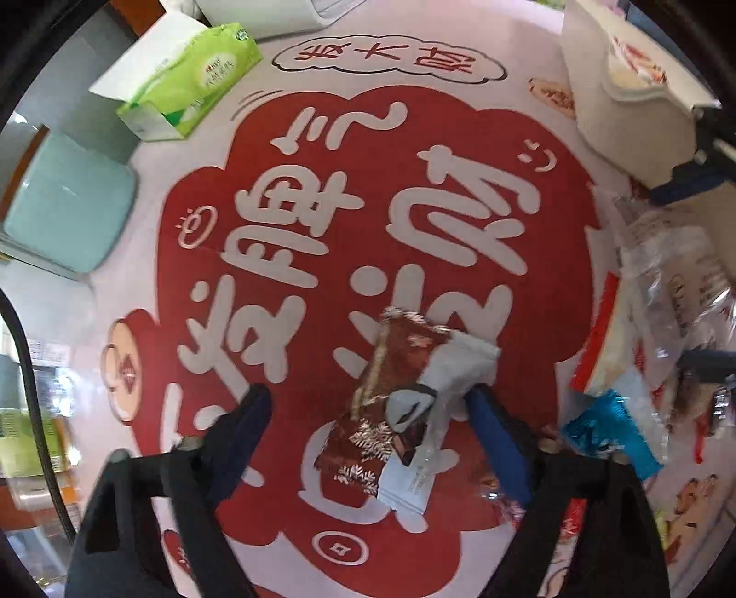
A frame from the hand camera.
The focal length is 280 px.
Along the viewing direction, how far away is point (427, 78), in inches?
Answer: 6.1 in from the camera.
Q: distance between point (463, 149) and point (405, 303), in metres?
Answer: It comes to 0.100 m.
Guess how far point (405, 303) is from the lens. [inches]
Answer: The depth is 5.0 in.
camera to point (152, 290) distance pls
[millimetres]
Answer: Roughly 155 mm.
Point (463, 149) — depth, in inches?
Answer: It's roughly 5.5 in from the lens.
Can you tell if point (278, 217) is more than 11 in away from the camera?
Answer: no
